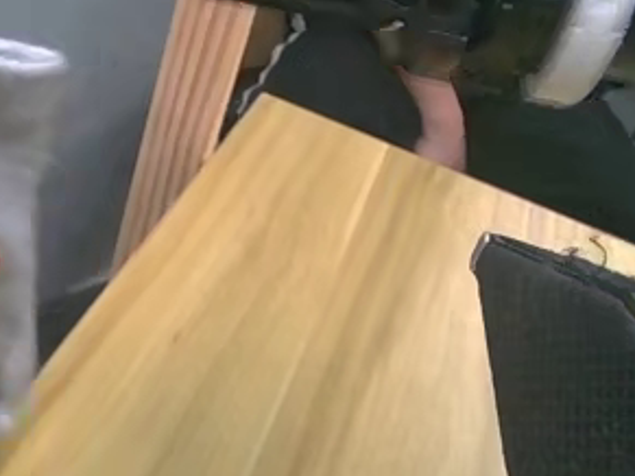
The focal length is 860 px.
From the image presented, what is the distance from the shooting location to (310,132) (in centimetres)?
60.6

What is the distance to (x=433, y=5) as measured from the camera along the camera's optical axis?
0.19 m

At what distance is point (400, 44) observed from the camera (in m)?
0.20

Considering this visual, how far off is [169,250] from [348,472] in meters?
0.17

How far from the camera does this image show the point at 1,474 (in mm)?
351

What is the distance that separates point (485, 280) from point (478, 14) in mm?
98

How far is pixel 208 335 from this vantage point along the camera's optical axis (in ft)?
1.45

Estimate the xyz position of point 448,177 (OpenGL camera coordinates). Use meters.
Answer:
(0.082, 0.040, -0.581)

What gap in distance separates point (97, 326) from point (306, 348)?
105 millimetres

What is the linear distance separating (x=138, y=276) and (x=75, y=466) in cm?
13.0

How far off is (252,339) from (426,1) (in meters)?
0.28

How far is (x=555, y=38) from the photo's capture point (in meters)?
0.19

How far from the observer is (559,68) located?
197 mm

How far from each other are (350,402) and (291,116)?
0.27 meters

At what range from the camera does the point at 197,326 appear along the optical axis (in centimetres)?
44.5

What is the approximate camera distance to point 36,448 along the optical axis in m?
0.37

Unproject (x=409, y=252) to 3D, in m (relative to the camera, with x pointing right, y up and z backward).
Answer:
(0.050, -0.007, -0.509)

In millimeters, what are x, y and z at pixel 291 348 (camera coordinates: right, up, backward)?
(-14, -54, -440)
